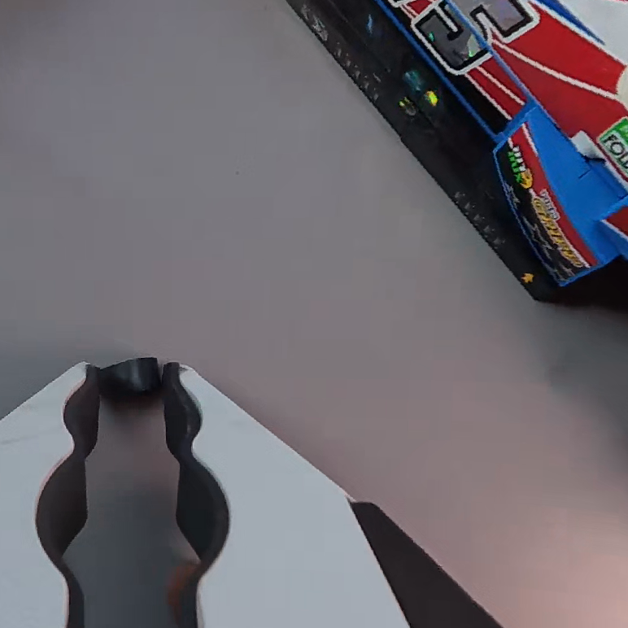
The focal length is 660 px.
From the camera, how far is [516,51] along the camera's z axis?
0.148m

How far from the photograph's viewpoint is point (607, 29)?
0.136 metres

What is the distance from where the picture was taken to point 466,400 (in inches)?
6.36

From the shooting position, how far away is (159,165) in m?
0.163

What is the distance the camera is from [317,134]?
170 millimetres

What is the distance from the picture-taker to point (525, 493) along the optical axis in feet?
0.522

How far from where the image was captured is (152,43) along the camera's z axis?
16.9 cm
